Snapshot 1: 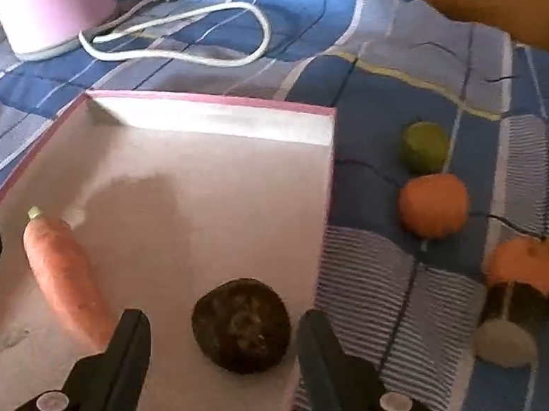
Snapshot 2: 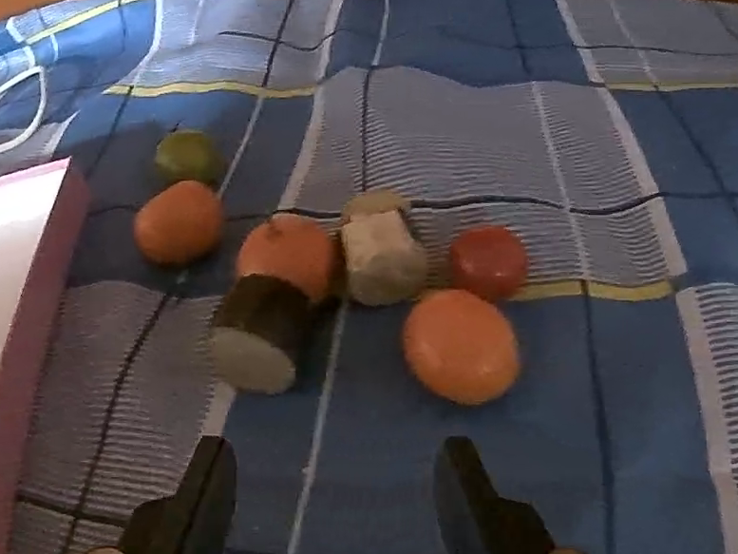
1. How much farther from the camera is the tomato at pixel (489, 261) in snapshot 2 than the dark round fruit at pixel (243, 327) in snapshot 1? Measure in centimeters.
3.1 centimeters
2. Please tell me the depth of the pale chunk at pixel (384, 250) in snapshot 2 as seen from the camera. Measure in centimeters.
20.6 centimeters
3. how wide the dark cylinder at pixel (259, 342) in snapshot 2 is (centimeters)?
3.3 centimeters
